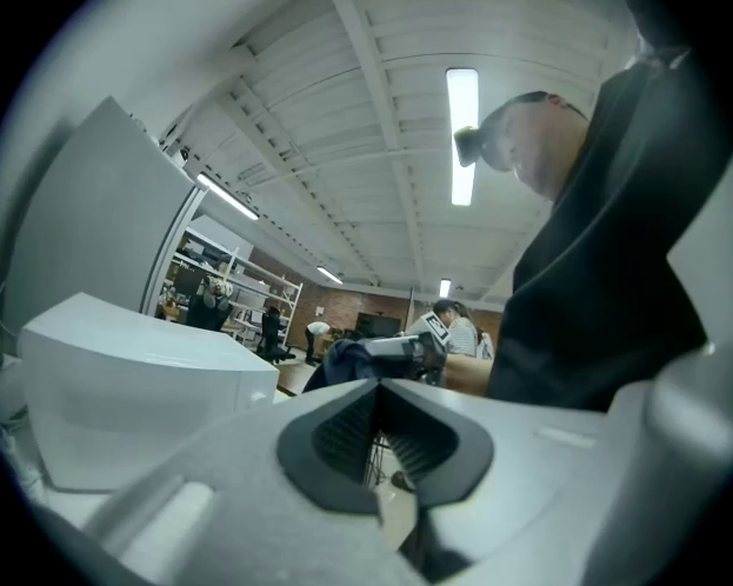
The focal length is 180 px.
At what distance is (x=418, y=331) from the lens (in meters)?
0.298

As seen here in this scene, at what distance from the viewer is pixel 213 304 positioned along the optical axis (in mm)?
1440

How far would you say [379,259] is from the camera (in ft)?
13.369

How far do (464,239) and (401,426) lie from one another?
122.41 inches

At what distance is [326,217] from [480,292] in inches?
165.90

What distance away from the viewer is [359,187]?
2177mm

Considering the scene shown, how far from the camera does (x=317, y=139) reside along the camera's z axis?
1540mm

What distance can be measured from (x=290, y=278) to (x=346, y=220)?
8.190 feet

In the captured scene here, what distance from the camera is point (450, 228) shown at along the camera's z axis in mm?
2455

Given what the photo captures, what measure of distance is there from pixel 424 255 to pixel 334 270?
2287mm

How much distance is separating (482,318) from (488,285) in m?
0.912

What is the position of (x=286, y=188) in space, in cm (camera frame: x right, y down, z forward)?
(-114.0, -147.7, 216.9)

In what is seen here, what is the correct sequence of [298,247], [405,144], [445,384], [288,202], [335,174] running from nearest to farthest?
[445,384] < [405,144] < [335,174] < [288,202] < [298,247]

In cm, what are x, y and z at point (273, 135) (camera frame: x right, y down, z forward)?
(-109.3, -183.2, 150.7)

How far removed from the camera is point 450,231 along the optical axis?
251.0 centimetres

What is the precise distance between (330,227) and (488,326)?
4.445 meters

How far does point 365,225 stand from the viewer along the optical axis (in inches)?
117.28

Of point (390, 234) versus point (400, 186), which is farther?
point (390, 234)

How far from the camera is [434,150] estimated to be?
3.925ft

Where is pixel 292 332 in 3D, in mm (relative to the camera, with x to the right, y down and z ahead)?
(-1965, 1051, 4442)

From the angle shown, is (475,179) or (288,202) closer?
(475,179)

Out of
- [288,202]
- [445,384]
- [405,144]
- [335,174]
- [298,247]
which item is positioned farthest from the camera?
[298,247]
